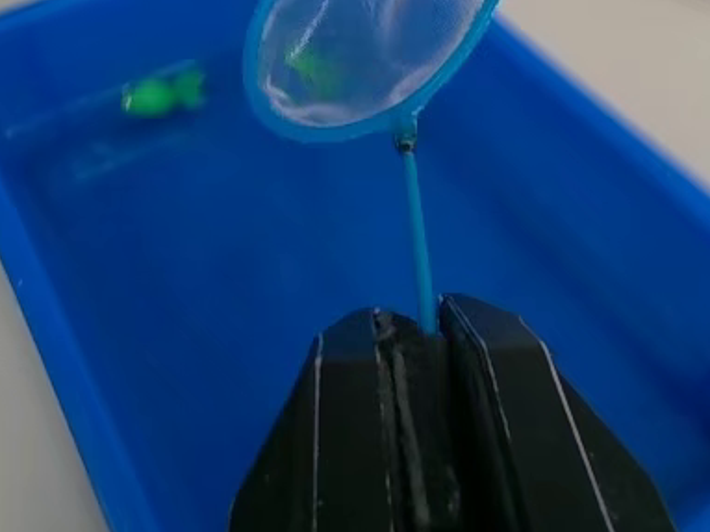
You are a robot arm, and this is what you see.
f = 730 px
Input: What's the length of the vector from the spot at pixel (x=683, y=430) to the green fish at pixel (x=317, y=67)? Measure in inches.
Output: 6.3 in
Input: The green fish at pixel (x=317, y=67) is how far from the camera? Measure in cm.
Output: 18.2 cm
